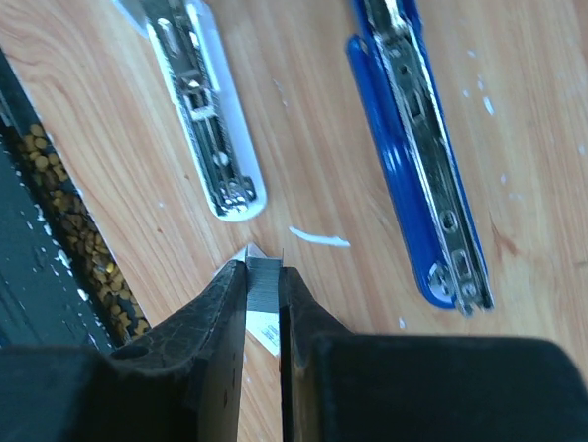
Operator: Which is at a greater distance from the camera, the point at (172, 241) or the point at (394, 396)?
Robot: The point at (172, 241)
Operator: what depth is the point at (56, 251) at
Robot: 229 millimeters
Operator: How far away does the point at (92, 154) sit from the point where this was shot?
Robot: 214 millimeters
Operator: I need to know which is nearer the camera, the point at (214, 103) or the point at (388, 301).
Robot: The point at (214, 103)
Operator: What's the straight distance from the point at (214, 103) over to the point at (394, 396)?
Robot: 166 millimeters
